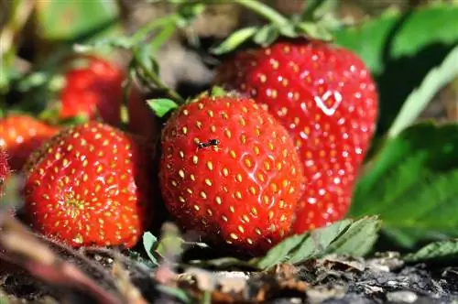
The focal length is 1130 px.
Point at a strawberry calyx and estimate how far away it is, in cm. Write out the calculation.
Position in the image: (172, 104)
Opposite edges: (150, 108), (237, 92)
Apparent size = sqrt((237 - 150)^2 + (108 - 92)^2) = 88 px
True size: about 1.8 cm
Depth = focal length * true size / apparent size = 1130 * 1.8 / 88 = 23.1 cm
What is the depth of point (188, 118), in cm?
21.8
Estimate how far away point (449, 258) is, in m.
0.221
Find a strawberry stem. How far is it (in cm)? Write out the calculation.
Position in the image: (160, 83)
Opposite edges: (136, 61), (182, 103)
Apparent size = sqrt((182 - 136)^2 + (103 - 61)^2) = 62 px
True size: about 1.3 cm
Depth = focal length * true size / apparent size = 1130 * 1.3 / 62 = 23.7 cm
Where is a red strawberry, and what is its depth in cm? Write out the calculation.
Position in the image: (313, 115)
Opposite edges: (282, 40), (348, 207)
Apparent size = sqrt((348 - 282)^2 + (207 - 40)^2) = 180 px
True size: about 3.8 cm
Depth = focal length * true size / apparent size = 1130 * 3.8 / 180 = 23.9 cm
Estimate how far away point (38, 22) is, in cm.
31.4
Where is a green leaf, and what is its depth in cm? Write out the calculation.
Position in the image: (323, 243)
Opposite edges: (249, 262), (378, 227)
Apparent size = sqrt((378 - 249)^2 + (262 - 227)^2) = 134 px
True size: about 2.4 cm
Depth = focal length * true size / apparent size = 1130 * 2.4 / 134 = 20.2 cm
